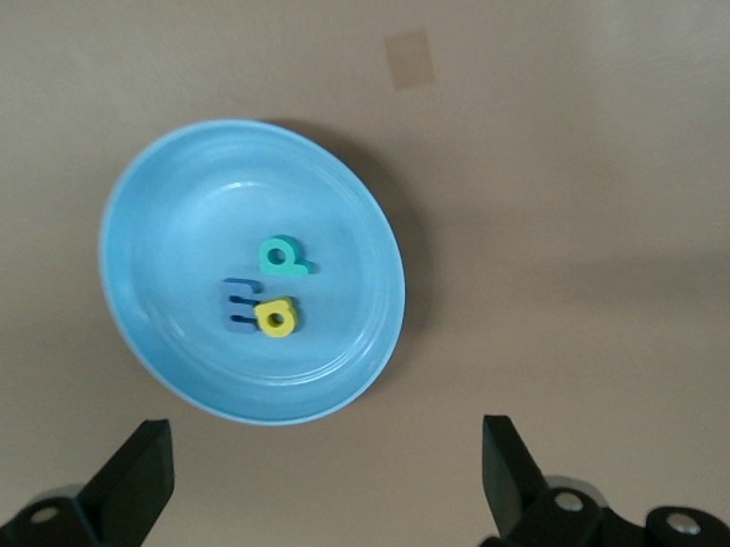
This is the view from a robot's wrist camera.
What's the approach-axis offset to the blue plate near (183, 237) from the fingertips?
18.4 centimetres

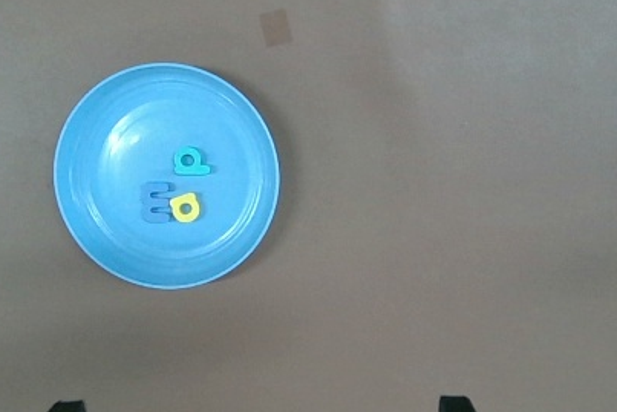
What's the approach-axis offset to the blue plate near (107, 202) from the fingertips?
37.6 centimetres

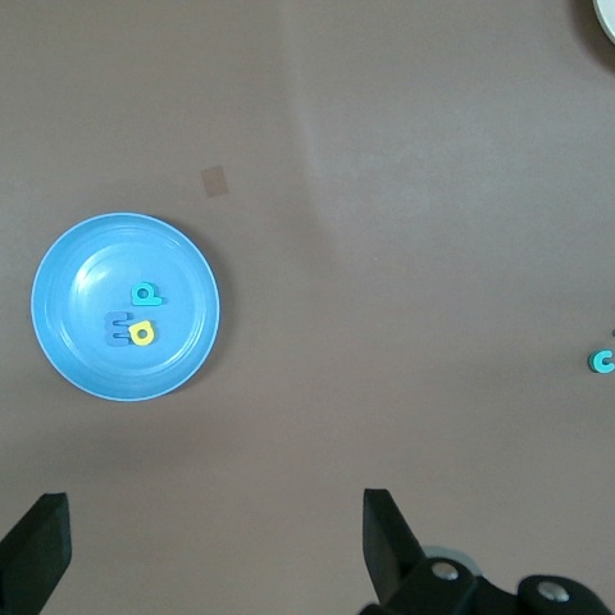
What's the approach-axis offset to the blue plate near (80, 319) from the fingertips?
37.7 centimetres

